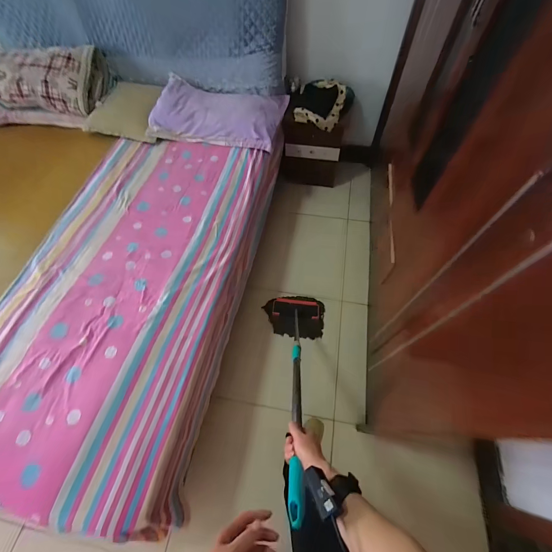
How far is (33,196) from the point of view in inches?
50.53

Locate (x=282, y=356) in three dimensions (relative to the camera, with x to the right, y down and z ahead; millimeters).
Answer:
(34, 413, 1398)

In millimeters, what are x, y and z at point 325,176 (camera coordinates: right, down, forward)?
(342, -679, 1858)

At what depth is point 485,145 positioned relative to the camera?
2.076 feet

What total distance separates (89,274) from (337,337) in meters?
1.175

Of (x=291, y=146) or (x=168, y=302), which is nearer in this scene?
(x=168, y=302)

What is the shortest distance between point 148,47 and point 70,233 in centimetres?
116.2

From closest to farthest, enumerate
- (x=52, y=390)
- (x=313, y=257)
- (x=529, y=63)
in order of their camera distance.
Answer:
(x=529, y=63), (x=52, y=390), (x=313, y=257)

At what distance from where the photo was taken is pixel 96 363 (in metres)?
0.898

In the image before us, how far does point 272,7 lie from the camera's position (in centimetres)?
133.3

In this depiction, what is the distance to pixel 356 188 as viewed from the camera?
194.0 cm

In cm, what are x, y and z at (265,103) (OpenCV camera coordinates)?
(-6.3, -98.9, 155.4)

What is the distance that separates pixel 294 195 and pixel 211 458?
1.538m

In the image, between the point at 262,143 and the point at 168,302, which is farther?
the point at 262,143

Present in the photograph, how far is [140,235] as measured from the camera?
1170mm

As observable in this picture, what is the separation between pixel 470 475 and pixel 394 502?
310 millimetres

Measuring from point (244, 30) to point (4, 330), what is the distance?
1.717 meters

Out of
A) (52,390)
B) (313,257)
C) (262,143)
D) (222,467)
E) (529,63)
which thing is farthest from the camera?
(313,257)

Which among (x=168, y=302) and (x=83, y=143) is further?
(x=83, y=143)

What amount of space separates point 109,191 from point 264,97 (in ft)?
3.268

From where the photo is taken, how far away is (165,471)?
2.655ft

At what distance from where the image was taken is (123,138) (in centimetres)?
147.5

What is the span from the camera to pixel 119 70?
159.1cm
